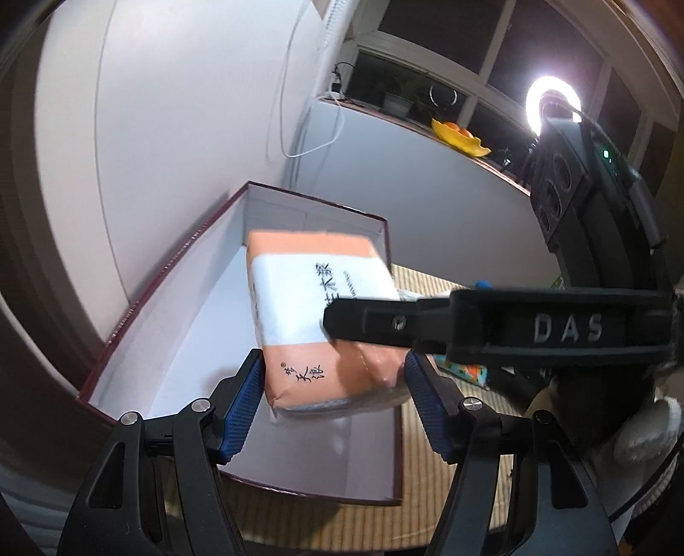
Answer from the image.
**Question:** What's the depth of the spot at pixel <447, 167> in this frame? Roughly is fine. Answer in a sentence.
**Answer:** Relative to the camera, the spot at pixel <447, 167> sits at a depth of 0.64 metres.

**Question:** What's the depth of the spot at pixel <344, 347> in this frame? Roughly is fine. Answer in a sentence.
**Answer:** Relative to the camera, the spot at pixel <344, 347> sits at a depth of 0.12 metres.

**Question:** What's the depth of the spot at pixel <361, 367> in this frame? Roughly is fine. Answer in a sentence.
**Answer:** Relative to the camera, the spot at pixel <361, 367> sits at a depth of 0.12 metres.

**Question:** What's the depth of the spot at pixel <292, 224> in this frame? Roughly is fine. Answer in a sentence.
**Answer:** Relative to the camera, the spot at pixel <292, 224> sits at a depth of 0.34 metres.

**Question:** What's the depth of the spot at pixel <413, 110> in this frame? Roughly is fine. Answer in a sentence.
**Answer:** Relative to the camera, the spot at pixel <413, 110> sits at a depth of 1.06 metres.

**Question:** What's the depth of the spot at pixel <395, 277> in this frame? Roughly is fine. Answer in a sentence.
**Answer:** Relative to the camera, the spot at pixel <395, 277> sits at a depth of 0.42 metres.

